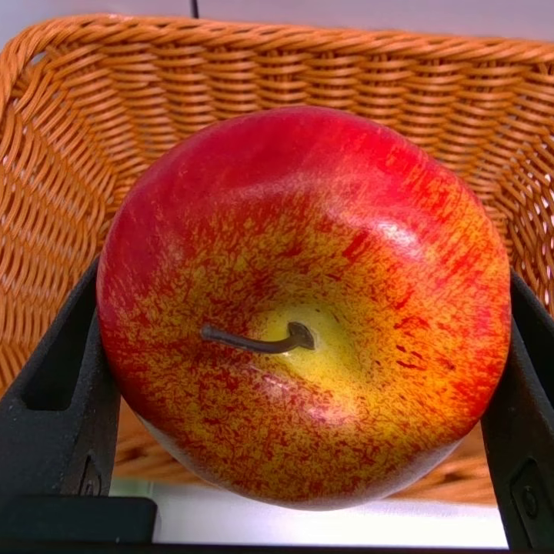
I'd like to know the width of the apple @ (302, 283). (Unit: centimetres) about 6.7 cm
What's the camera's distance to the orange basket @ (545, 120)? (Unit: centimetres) about 23.2 cm
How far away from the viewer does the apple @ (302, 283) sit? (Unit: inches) about 2.9 in
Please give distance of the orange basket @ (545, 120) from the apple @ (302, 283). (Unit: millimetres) about 220 mm
